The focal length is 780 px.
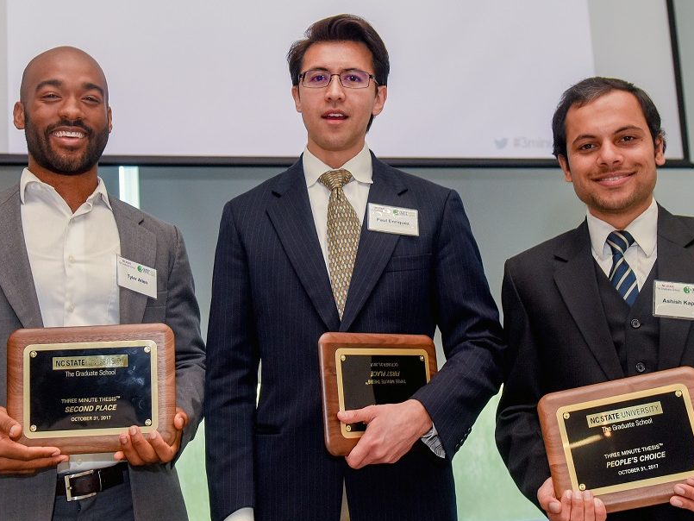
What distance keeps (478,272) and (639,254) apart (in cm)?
40

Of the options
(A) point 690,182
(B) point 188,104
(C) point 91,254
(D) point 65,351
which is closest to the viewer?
(D) point 65,351

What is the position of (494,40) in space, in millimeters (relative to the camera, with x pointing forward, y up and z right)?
(3238, 916, 613)

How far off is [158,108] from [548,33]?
5.41ft

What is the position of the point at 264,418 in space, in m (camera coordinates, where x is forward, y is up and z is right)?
(1.85, -0.38, -0.20)

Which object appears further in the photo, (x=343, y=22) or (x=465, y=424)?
(x=343, y=22)

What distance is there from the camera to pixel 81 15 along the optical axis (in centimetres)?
291

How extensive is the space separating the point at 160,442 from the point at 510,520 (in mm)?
2212

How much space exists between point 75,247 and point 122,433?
587mm

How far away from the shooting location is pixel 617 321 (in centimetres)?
182

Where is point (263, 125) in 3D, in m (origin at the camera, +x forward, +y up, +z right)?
(3.00, 0.52, -0.32)

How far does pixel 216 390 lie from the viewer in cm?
186

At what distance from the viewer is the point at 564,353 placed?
185 centimetres

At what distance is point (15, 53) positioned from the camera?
2848mm

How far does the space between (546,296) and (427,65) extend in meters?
1.54

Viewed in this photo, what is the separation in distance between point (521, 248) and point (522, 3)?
1.06 metres

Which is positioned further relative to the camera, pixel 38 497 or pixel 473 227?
pixel 473 227

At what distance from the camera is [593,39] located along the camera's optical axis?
3.37m

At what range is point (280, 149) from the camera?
3.00 metres

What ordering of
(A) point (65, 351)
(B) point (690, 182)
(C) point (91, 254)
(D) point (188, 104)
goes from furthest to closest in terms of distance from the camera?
(B) point (690, 182), (D) point (188, 104), (C) point (91, 254), (A) point (65, 351)

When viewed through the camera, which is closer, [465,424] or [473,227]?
[465,424]

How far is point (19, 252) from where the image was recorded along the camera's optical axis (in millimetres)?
1988

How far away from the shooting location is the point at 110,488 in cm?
189
